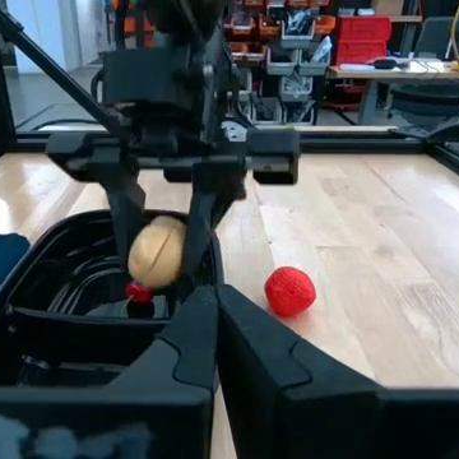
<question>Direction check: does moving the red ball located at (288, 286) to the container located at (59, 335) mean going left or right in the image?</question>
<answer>left</answer>
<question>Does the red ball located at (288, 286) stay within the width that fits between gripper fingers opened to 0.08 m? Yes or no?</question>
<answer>Yes</answer>
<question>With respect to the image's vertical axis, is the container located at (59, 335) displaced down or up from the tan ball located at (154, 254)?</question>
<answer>down</answer>
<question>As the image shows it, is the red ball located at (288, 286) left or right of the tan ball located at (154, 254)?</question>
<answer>right</answer>
